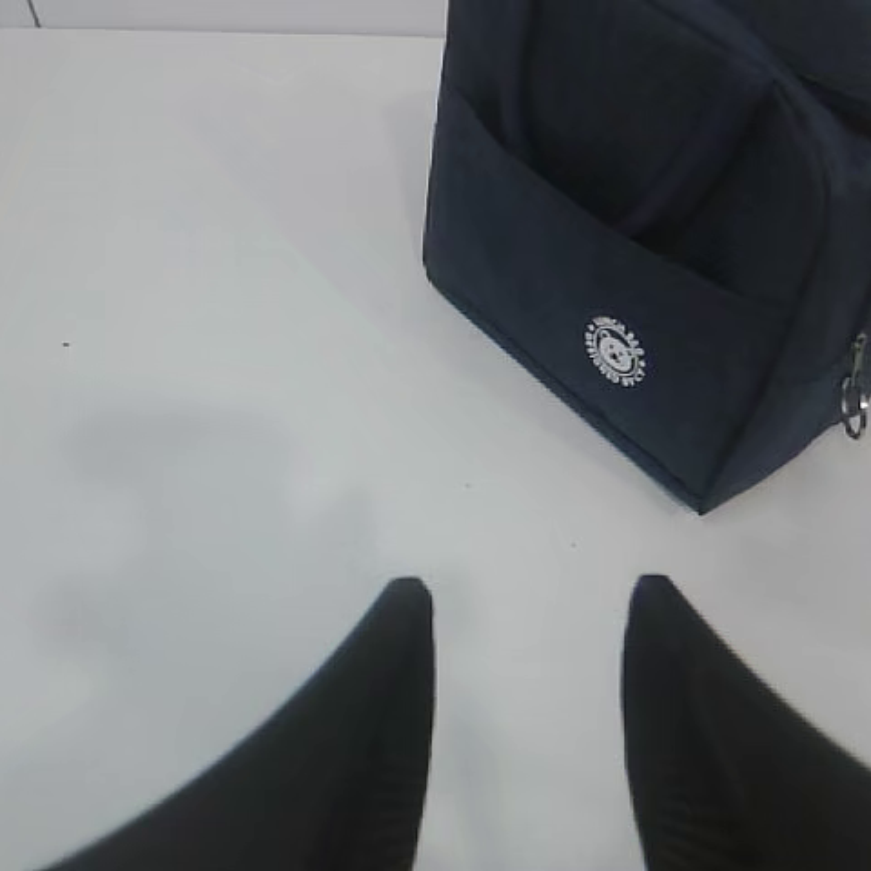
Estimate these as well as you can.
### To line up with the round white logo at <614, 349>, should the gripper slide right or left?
Right

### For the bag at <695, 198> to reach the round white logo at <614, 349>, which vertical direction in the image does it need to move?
Down

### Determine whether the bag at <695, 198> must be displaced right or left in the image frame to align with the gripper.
Left

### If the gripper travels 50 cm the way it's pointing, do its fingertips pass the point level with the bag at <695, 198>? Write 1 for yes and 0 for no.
1

